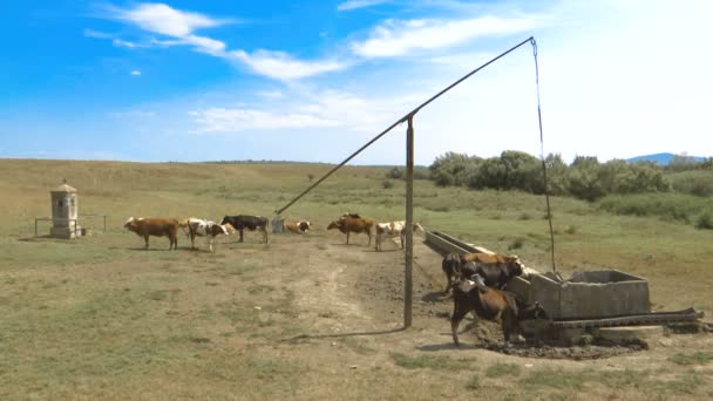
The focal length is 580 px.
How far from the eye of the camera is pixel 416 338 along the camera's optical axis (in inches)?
368

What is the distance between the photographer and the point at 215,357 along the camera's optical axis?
8125 mm

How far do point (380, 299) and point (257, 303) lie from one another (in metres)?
2.59

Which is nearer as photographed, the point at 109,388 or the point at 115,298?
the point at 109,388

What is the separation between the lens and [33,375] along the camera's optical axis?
23.7 ft

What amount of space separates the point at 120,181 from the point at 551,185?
47.6 m

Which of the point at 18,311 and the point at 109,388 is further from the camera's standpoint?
the point at 18,311

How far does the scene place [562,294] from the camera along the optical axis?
981cm

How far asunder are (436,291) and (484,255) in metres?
1.52

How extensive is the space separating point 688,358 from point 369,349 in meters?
4.50

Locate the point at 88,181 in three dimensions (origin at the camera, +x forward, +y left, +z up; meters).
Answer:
(65.31, 30.05, 2.17)

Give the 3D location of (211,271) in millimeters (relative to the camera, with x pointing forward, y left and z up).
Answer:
(14758, 3669, -1798)

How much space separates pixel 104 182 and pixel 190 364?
63122 millimetres

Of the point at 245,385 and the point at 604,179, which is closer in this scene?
the point at 245,385

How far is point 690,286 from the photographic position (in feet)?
44.0

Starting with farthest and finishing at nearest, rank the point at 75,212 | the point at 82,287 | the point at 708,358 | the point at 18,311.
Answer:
the point at 75,212, the point at 82,287, the point at 18,311, the point at 708,358

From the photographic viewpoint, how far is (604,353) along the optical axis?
28.5 ft

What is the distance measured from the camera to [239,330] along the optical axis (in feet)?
31.3

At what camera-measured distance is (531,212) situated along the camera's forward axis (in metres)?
33.6

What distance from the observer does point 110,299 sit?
11242 millimetres

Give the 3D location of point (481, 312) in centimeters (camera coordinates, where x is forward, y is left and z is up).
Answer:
(913, -196, -176)

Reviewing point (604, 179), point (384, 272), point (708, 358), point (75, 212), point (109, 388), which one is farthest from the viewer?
point (604, 179)

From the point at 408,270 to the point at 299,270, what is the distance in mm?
5729
